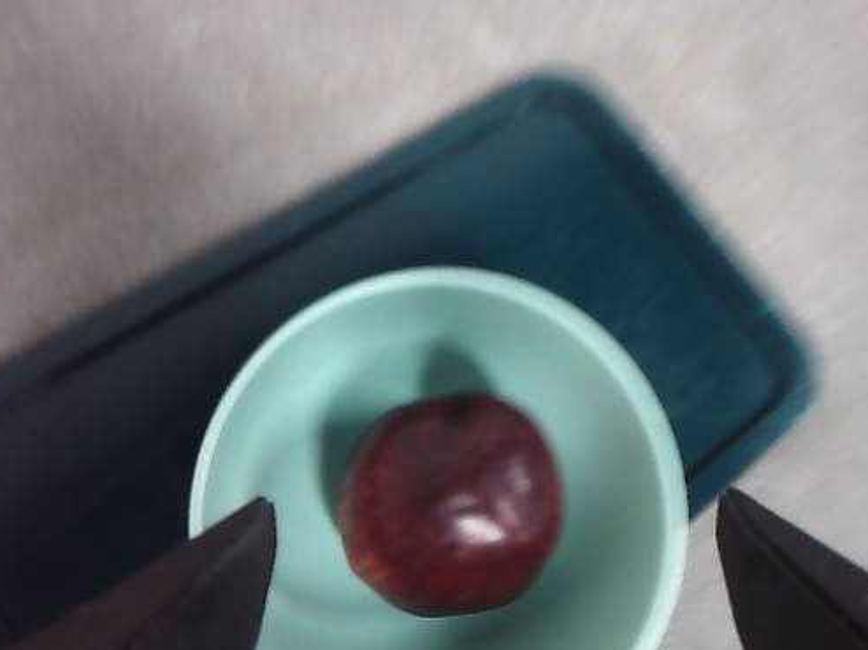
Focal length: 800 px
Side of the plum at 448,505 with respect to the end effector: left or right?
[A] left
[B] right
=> A
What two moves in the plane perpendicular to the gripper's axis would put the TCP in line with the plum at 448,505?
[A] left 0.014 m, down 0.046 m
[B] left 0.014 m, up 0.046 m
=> A
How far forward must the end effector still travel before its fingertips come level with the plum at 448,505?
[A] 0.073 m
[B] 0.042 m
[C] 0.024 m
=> A
